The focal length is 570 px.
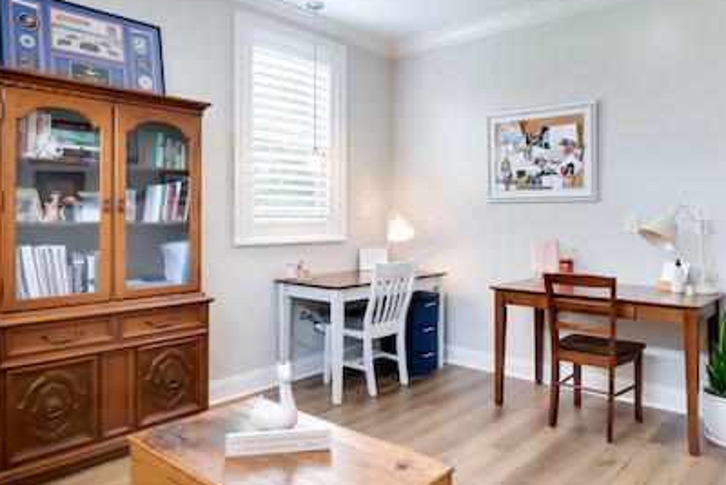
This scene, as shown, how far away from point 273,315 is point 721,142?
3.01 meters

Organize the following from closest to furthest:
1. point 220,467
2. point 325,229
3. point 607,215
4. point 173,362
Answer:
point 220,467
point 173,362
point 607,215
point 325,229

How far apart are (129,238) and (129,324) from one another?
0.42m

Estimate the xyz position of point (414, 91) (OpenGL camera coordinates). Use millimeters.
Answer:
(439, 1271, -4703)

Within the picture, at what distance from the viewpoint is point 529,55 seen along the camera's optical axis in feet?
13.1

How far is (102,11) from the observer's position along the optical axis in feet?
10.0

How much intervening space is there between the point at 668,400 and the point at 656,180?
1.35 m

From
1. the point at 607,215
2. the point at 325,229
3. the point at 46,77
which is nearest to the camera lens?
the point at 46,77

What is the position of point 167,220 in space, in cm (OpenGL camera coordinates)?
(-105, 12, -310)

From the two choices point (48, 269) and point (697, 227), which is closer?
point (48, 269)

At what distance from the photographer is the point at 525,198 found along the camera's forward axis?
4.05 metres

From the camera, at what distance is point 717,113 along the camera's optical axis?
126 inches

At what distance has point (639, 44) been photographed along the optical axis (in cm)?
348

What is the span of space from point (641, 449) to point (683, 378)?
2.55ft

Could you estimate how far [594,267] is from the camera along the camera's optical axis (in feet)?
12.3

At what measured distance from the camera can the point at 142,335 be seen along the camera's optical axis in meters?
2.91

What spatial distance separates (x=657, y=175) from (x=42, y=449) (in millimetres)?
3604

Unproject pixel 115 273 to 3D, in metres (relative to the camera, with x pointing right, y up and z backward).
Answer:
(-1.21, -0.15, -2.85)

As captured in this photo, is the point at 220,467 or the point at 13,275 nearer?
the point at 220,467

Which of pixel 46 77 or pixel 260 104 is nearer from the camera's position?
pixel 46 77

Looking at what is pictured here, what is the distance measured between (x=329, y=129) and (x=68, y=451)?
2.68 m

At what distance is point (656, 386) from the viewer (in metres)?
3.49

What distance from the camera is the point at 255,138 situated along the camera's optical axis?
3834 mm
